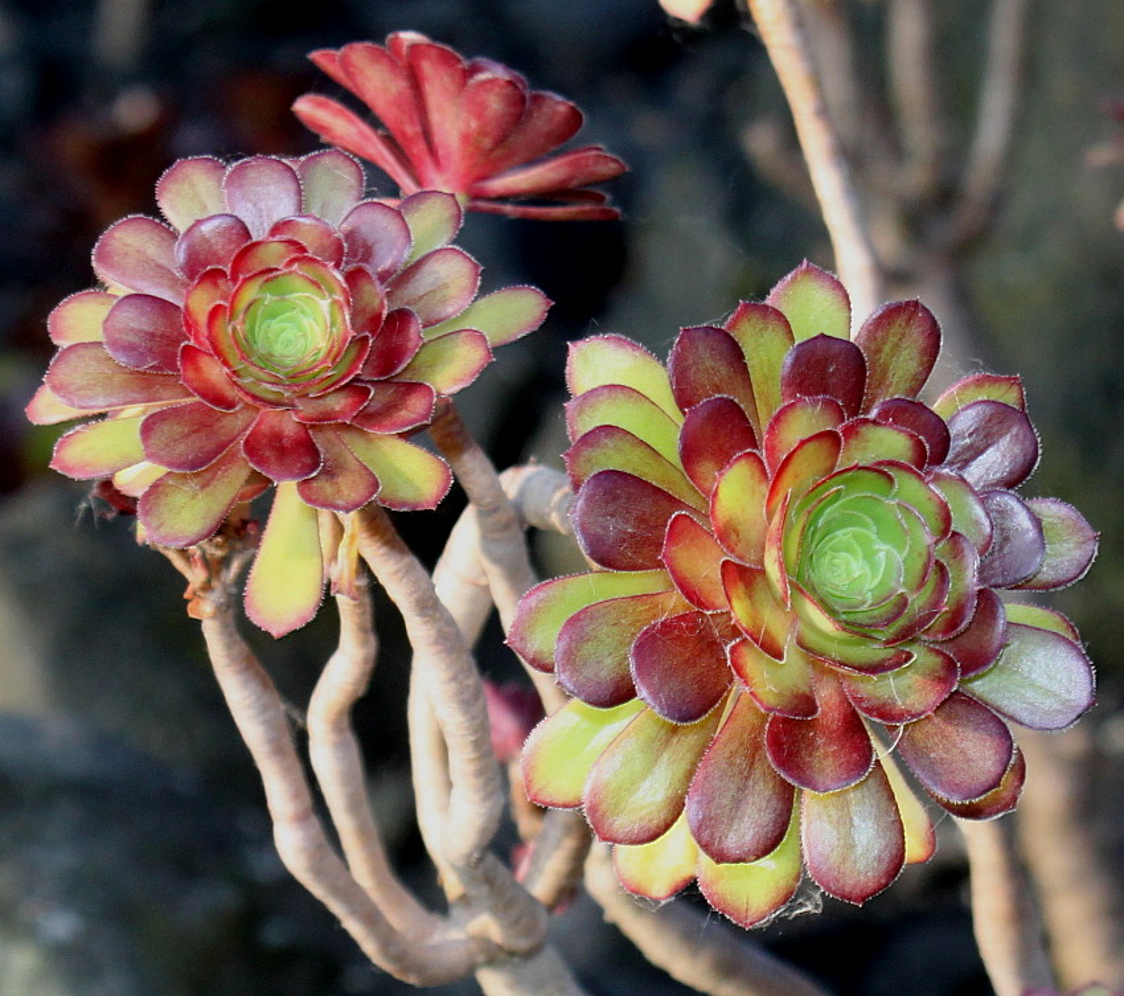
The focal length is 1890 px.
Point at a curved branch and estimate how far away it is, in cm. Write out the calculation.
Position in the image: (351, 767)
Edge pixels: (337, 595), (396, 929)
Apparent size = √((396 - 337)² + (929 - 595)²) = 339 px
Real size ≈ 8.1 cm
Distance = focal length × real size / apparent size = 1890 × 8.1 / 339 = 45.2 cm
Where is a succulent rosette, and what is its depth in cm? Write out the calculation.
Position in the image: (795, 602)
Edge pixels: (726, 914), (843, 290)
Apparent size = √((843 - 726)² + (914 - 290)²) = 635 px
Real size ≈ 12.4 cm
Distance = focal length × real size / apparent size = 1890 × 12.4 / 635 = 36.9 cm
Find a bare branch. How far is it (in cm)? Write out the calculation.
Position in the image: (302, 819)
Edge pixels: (206, 593), (421, 982)
Apparent size = √((421 - 206)² + (982 - 593)²) = 444 px
Real size ≈ 10.3 cm
Distance = focal length × real size / apparent size = 1890 × 10.3 / 444 = 43.8 cm
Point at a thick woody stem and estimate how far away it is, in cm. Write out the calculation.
Position in the image: (460, 745)
Edge pixels: (381, 511), (512, 951)
Apparent size = √((512 - 381)² + (951 - 511)²) = 459 px
Real size ≈ 10.4 cm
Distance = focal length × real size / apparent size = 1890 × 10.4 / 459 = 42.8 cm
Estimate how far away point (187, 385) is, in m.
0.376
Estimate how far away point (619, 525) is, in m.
0.368
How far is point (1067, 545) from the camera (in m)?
0.388
